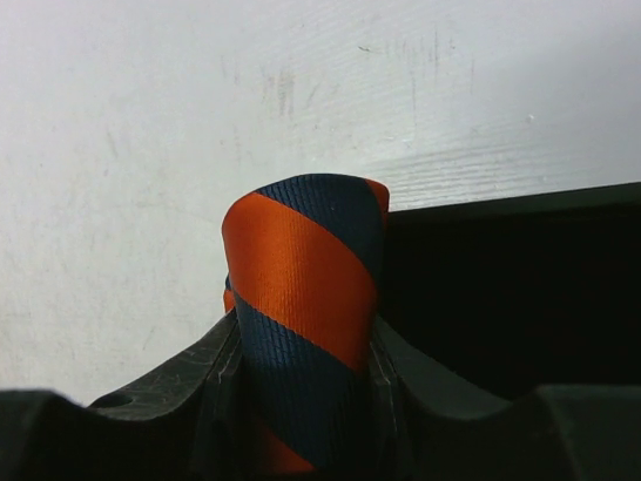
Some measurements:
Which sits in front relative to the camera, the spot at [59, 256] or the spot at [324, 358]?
The spot at [324, 358]

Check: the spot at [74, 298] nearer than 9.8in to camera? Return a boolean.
False

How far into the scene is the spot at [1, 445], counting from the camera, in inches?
1.2in

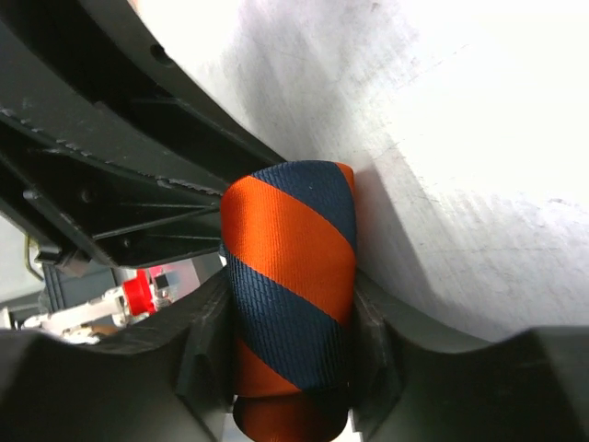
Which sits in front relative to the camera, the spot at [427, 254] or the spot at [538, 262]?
The spot at [538, 262]

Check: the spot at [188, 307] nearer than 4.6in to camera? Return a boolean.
True

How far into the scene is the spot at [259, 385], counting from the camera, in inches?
4.0in

